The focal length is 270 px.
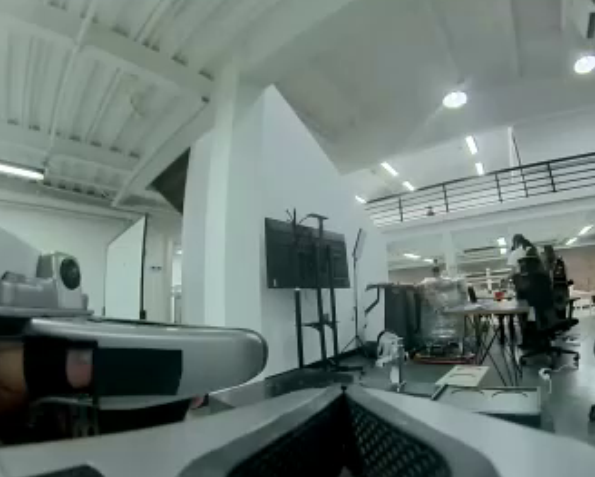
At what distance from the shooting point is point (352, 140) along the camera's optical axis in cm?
727.5

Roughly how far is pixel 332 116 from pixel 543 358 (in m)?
6.446

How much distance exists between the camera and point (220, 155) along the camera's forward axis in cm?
158.3

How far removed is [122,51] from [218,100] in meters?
0.735

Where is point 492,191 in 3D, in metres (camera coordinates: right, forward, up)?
(4.554, 5.441, 1.196)

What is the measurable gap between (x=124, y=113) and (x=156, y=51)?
2.853 ft

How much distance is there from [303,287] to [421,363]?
1.667m

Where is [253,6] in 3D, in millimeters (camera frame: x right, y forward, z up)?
(-314, 1403, 1386)

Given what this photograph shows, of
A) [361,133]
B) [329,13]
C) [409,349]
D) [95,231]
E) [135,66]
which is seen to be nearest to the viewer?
[329,13]

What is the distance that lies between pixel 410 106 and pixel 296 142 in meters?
4.144

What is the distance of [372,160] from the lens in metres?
7.170

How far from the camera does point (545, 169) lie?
429.8 cm

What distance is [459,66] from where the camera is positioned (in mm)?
4612

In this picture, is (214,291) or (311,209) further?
(311,209)

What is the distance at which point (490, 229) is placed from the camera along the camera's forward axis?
5061 mm

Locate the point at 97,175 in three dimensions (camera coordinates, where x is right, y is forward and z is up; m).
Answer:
(-2.699, 3.355, 0.860)

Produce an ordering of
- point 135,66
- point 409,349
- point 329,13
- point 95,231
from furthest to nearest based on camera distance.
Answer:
point 95,231 > point 409,349 > point 135,66 > point 329,13

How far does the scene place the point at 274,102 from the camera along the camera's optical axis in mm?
3252

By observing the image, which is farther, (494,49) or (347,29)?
(494,49)

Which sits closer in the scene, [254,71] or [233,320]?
[233,320]

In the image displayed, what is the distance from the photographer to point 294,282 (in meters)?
2.578

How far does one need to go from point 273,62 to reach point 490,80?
19.439ft

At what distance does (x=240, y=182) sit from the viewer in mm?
1553
